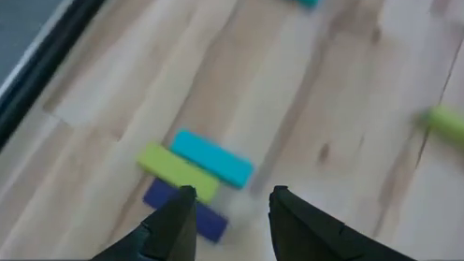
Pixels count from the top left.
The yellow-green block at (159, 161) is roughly 0.023 meters across.
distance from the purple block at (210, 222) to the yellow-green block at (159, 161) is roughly 0.071 meters
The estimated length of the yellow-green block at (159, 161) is 0.076 meters.
